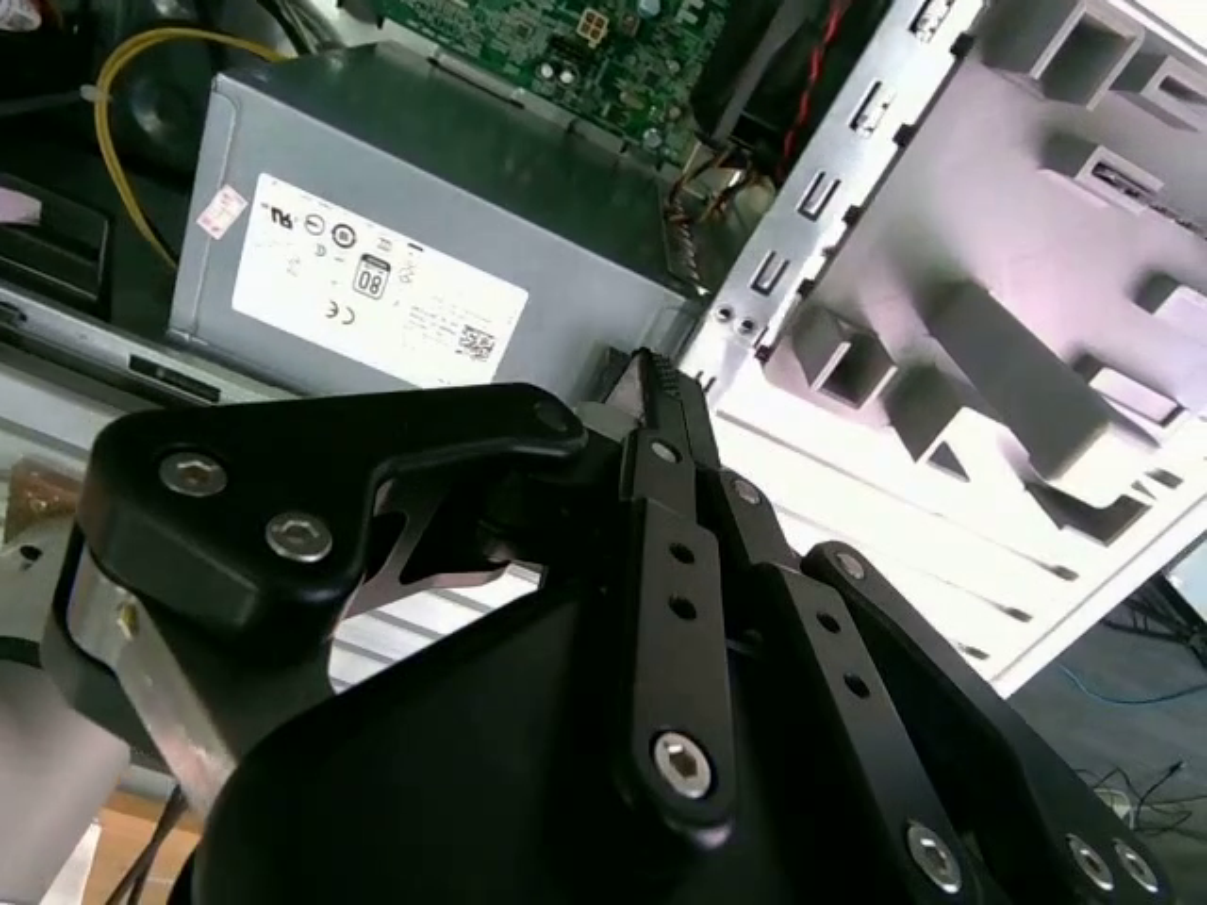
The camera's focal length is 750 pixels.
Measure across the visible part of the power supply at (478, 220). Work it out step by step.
True size ~ 14.6 cm
Edges: (190, 216), (662, 223)
Size in pixels = sqrt((662 - 190)**2 + (223 - 216)**2) = 472 px
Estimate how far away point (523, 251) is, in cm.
20.6
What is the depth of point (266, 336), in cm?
22.1
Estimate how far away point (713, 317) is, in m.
0.20
